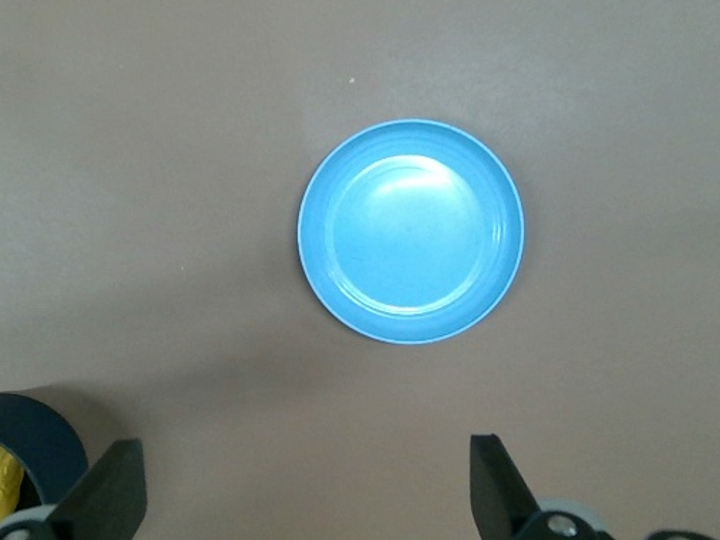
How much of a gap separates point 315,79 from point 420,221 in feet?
0.514

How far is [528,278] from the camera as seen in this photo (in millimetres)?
512

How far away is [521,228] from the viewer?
47.9 cm

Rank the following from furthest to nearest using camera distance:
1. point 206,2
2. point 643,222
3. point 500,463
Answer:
point 643,222 → point 206,2 → point 500,463

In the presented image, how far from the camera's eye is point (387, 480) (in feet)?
1.782

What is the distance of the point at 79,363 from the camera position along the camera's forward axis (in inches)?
20.70

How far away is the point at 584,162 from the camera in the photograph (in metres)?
0.495

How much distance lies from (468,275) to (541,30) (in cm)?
22.4

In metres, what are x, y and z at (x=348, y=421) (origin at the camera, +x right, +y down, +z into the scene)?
(-0.011, 0.144, 0.534)

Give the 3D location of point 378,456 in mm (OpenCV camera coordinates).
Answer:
(17, 178, 539)

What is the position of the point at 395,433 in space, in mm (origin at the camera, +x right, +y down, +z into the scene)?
(34, 155, 535)

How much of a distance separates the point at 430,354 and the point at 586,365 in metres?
0.146

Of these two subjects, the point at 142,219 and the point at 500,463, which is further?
the point at 142,219

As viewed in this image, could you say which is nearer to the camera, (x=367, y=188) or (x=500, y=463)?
(x=500, y=463)

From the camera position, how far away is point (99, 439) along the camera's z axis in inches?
21.18

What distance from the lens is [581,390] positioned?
52.8 centimetres

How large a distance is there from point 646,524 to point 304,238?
0.429 m

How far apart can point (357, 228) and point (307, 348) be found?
0.123m

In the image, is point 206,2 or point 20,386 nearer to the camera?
point 206,2

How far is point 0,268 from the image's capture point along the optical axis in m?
0.511

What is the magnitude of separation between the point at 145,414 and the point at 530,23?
50.6 cm

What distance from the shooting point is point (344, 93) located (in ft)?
1.593

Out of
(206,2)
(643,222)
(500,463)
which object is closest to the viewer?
(500,463)
